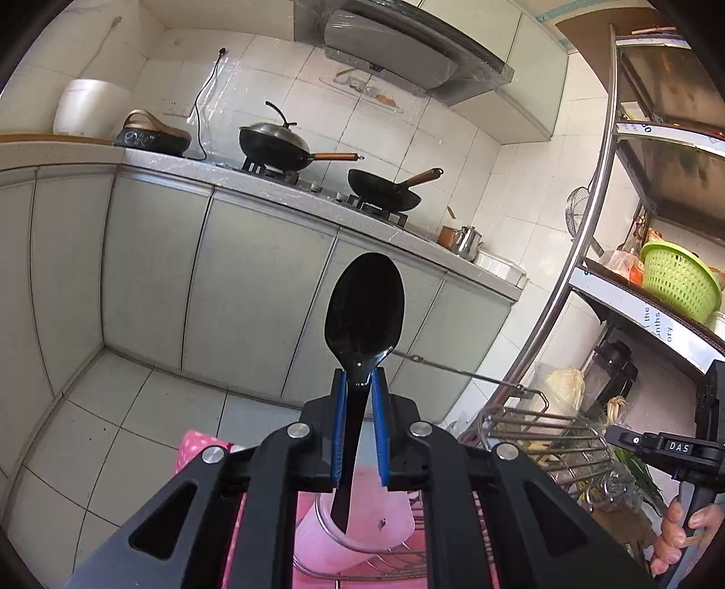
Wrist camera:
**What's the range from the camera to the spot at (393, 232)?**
The depth is 32 inches.

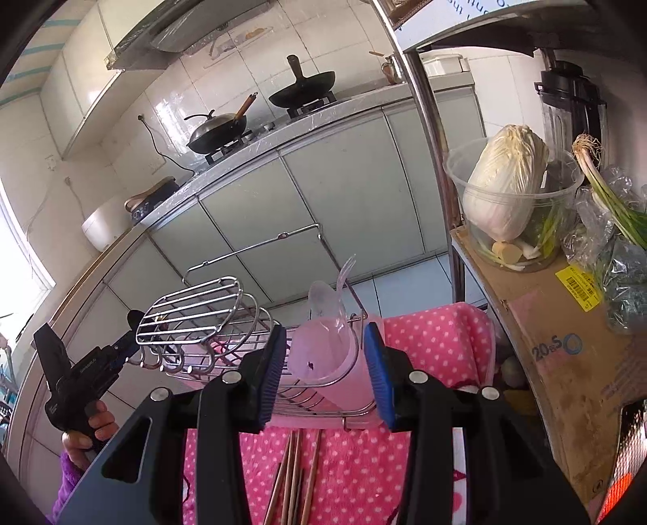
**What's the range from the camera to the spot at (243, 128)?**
The depth is 39 inches.

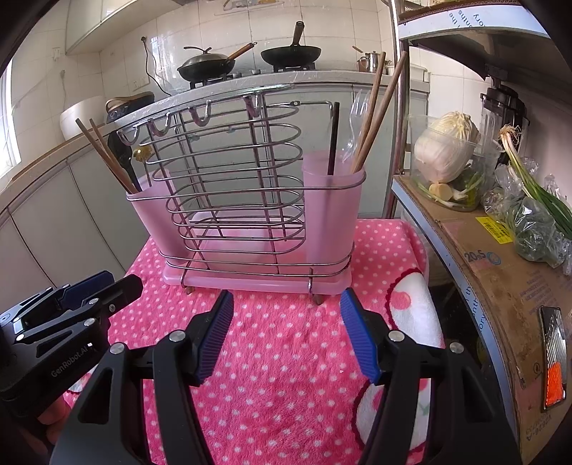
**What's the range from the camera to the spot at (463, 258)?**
The depth is 10 inches.

